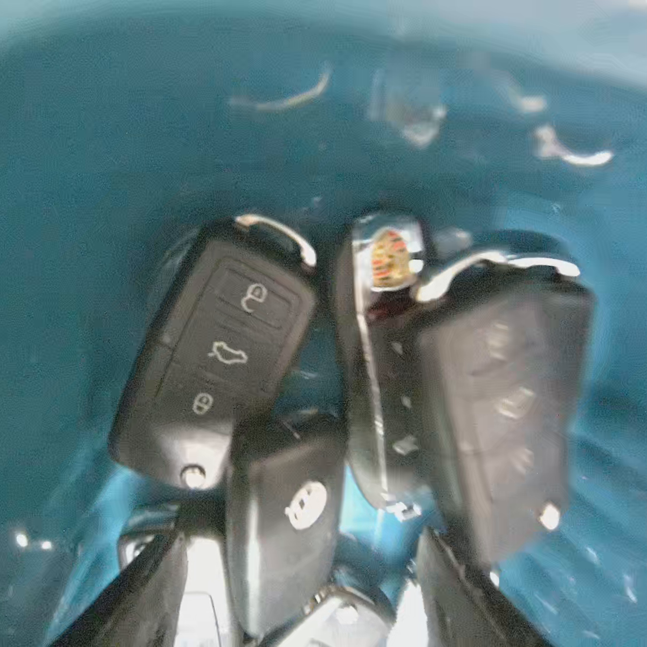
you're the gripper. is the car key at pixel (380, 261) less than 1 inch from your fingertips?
nope

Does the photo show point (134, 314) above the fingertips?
yep

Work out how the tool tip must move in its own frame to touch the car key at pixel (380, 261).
right 1.6 cm, then up 6.7 cm, then forward 1.3 cm

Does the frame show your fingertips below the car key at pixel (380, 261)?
yep

